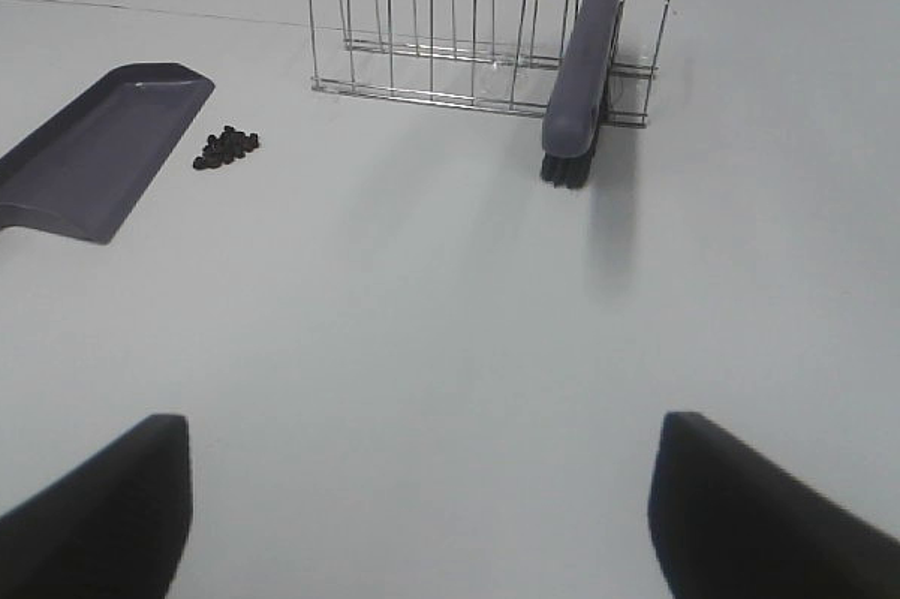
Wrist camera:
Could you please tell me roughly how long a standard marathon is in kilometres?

About 42.2 kilometres

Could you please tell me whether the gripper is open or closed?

The gripper is open, with a wide gap between its two fingers.

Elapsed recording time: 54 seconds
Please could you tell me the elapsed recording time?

The elapsed recording time is 54 seconds.

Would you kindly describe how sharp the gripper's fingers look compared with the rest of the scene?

The fingers look blurry, while the rest of the scene is somewhat clearer.

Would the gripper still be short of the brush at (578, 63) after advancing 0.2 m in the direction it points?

Yes.

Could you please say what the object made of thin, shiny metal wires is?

A wire rack or basket

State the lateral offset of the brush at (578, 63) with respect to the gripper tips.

0.109 m to the right.

